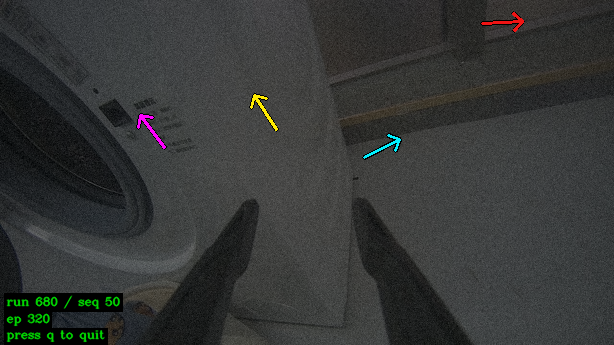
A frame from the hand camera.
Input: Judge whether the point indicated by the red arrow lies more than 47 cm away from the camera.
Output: yes
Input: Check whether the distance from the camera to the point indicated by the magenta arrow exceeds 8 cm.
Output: yes
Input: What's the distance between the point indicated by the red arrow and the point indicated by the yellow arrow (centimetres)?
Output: 116
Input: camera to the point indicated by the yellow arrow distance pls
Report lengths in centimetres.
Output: 23
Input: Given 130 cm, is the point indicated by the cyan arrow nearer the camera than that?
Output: yes
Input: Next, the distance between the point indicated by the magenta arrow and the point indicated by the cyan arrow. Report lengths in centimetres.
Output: 81
